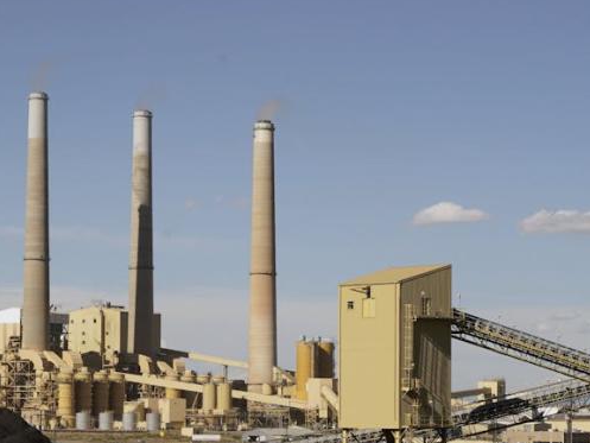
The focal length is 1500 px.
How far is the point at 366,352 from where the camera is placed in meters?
48.7

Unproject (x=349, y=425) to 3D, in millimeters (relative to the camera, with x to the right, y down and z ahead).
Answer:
(1782, 6663, 48841)

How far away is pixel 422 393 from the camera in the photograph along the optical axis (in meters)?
49.2

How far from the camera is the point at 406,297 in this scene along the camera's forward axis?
48476 mm

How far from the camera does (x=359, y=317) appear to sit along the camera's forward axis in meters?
48.7

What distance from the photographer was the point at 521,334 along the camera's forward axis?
57923 mm

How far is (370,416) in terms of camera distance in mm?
48609

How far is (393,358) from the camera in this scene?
48.2m

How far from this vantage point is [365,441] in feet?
172

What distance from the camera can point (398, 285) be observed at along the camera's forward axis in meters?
48.0
